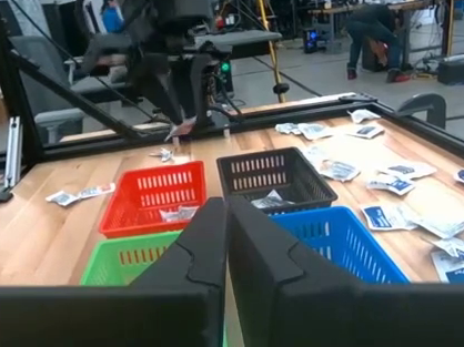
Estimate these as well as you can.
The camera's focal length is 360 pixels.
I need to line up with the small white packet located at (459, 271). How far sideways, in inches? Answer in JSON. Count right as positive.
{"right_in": 8.6}
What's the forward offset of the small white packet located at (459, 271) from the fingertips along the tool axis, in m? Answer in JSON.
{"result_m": 0.159}
